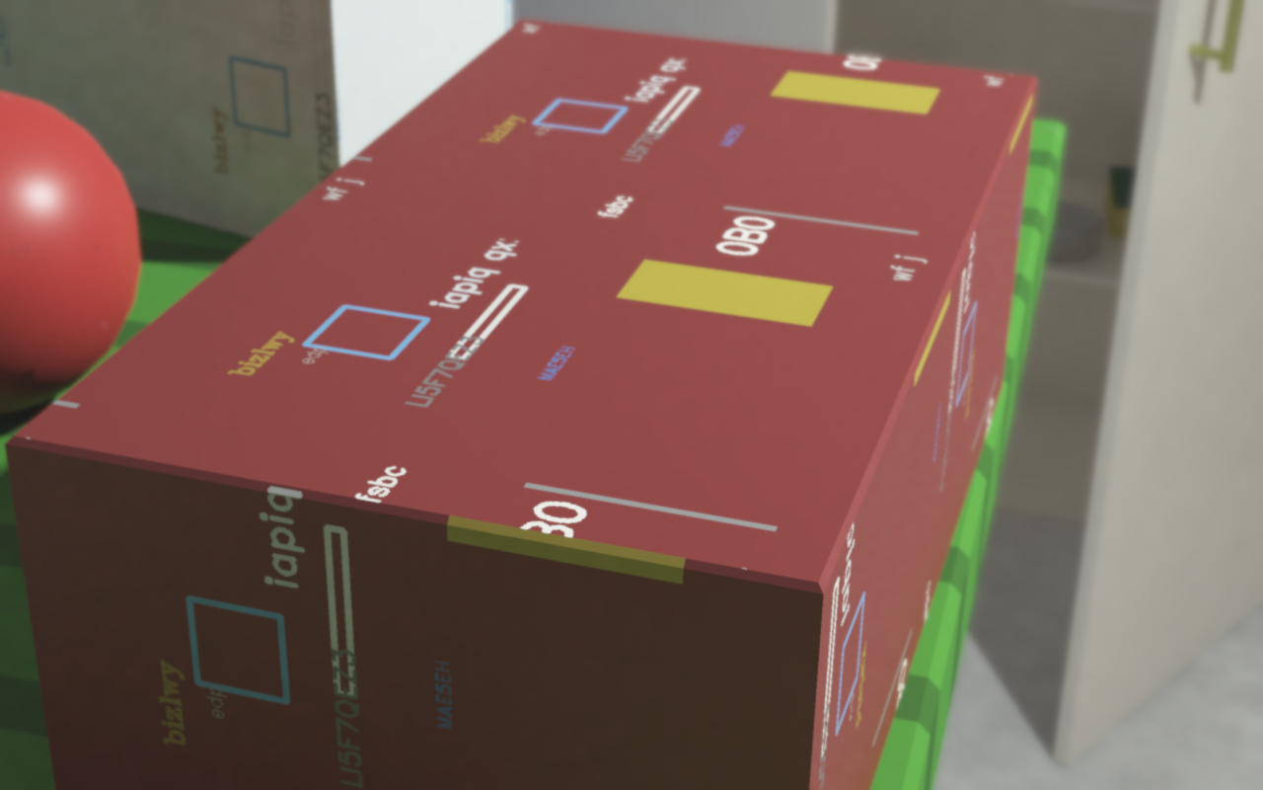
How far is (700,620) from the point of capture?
220mm

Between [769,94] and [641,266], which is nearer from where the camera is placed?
[641,266]

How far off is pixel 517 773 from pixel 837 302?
8.0 centimetres

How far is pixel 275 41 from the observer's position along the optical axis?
1.389ft

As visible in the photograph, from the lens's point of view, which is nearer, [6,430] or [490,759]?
[490,759]

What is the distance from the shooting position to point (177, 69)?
1.445 ft

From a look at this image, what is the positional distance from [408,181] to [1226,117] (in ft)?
4.521

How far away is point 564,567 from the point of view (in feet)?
0.729

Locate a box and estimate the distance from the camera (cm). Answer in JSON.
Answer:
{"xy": [546, 438], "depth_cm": 24.1}

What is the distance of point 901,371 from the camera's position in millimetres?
258

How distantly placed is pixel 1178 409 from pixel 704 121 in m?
1.438

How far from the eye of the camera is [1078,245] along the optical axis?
6.664ft

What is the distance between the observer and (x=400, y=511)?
22.6 cm

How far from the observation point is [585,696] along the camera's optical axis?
0.753ft

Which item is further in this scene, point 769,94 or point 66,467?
point 769,94

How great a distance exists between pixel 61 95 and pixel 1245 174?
53.00 inches

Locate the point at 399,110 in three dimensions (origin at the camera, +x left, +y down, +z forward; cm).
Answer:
(5.1, -6.3, 44.3)

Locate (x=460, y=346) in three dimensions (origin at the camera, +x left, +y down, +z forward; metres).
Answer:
(0.022, -0.006, 0.262)
